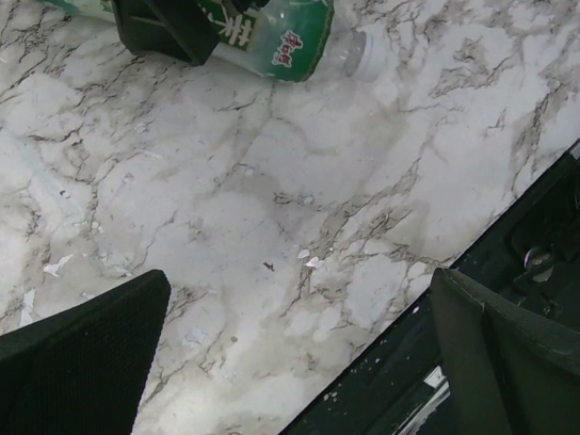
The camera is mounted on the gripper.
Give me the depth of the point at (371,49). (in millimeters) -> Roughly 348 mm.
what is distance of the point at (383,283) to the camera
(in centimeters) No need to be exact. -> Roughly 34 cm from the viewpoint.
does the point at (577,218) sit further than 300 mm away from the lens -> yes
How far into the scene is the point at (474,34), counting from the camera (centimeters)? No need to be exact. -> It's 37 cm away.
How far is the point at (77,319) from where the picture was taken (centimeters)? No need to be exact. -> Depth: 10 cm.
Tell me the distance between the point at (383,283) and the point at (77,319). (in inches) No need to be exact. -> About 10 in apart.
